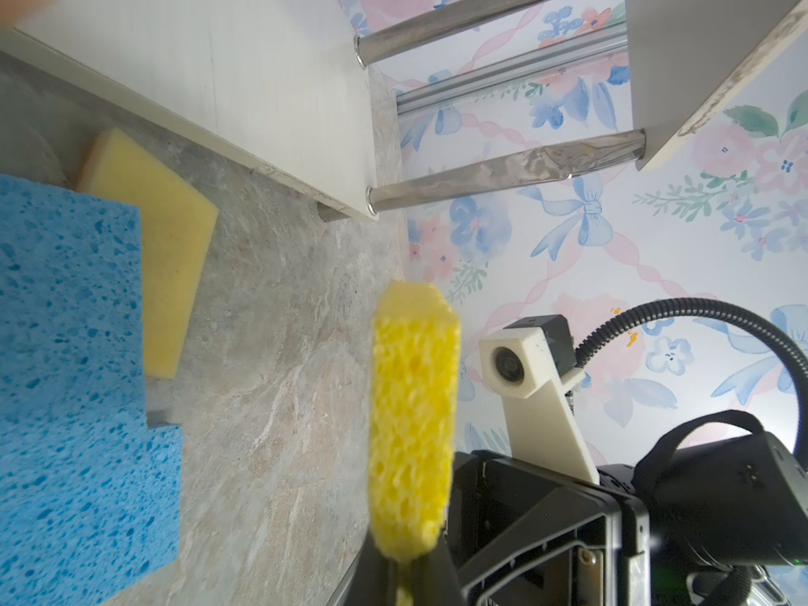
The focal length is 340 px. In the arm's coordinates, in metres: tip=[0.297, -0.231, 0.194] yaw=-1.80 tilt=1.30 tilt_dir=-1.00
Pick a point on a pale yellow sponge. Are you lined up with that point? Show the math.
Pale yellow sponge: pixel (424, 474)
Spot straight below the gripper: (76, 480)
Gap right in the picture ≈ -0.027 m (measured in the arm's xy plane; from this camera angle, the point appears right of the landing spot)
Gap up in the picture ≈ 0.012 m
Picture right, in the arm's axes = (cos(yaw), sin(yaw)) = (cos(-1.80), sin(-1.80)) = (-0.227, -0.974)
Picture up, in the arm's axes = (-sin(yaw), cos(yaw)) = (0.974, -0.227)
Move = gap right × picture right + gap up × picture up = -0.027 × (-0.227, -0.974) + 0.012 × (0.974, -0.227) = (0.018, 0.024) m
Target = tip + move = (0.297, -0.231) + (0.018, 0.024) = (0.315, -0.207) m
Length of the move = √(0.018² + 0.024²) = 0.030 m
Lined up (within 0.02 m)? 0.030 ≥ 0.02, so no
